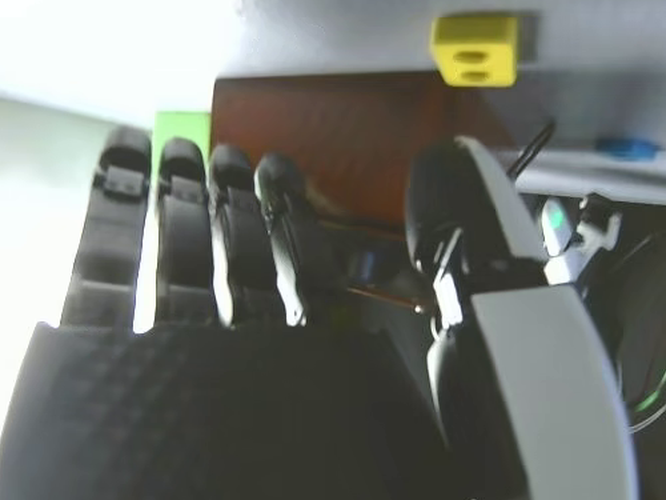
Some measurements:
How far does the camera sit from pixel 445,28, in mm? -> Around 121 mm
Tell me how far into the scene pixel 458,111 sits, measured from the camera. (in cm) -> Around 17 cm
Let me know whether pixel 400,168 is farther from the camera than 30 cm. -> Nope
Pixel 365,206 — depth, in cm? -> Around 18 cm
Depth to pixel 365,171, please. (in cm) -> Around 18 cm
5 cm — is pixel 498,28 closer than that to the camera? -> Nope
